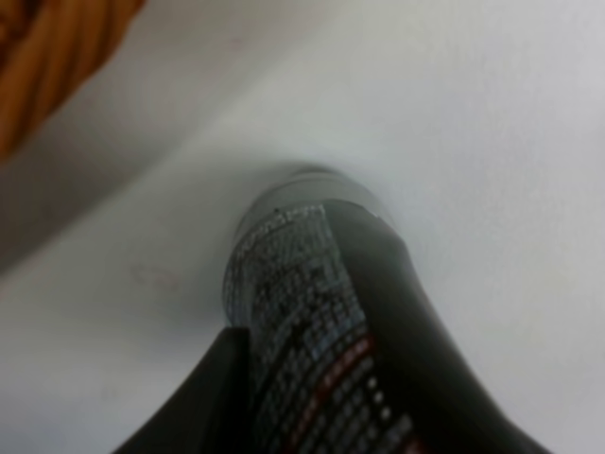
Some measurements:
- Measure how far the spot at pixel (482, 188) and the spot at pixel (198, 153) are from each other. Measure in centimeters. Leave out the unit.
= 8.5
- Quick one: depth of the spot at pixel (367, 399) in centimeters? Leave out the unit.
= 6.9
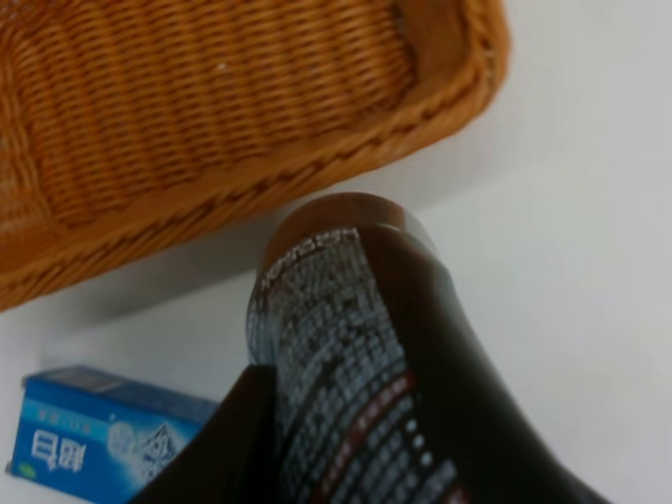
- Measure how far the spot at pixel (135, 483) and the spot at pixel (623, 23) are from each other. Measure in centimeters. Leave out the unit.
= 32.2
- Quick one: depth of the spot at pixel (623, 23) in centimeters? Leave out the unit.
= 29.5
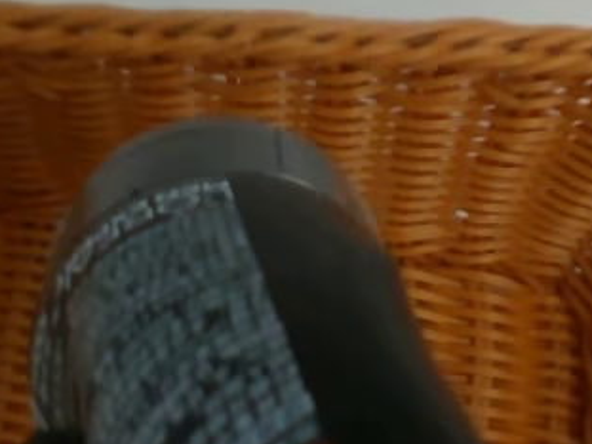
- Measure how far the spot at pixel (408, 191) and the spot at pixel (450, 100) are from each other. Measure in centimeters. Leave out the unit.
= 3.9
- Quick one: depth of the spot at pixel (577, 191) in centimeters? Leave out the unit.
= 32.6
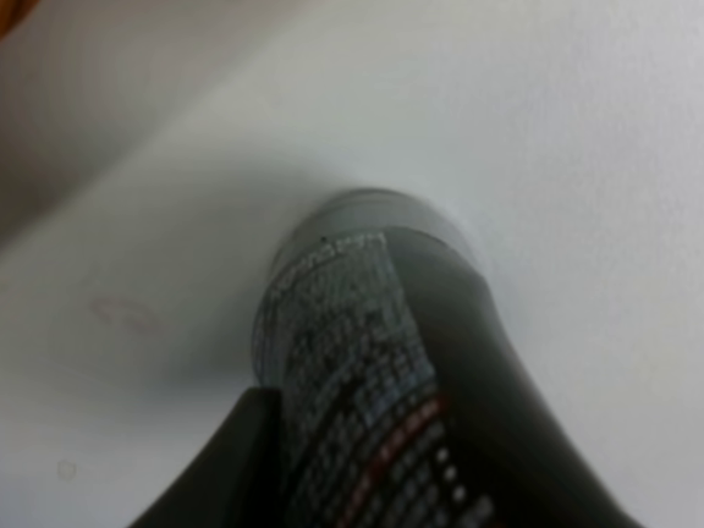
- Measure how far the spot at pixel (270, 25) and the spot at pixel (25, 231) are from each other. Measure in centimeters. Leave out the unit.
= 7.5
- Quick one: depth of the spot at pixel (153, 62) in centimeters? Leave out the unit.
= 15.6
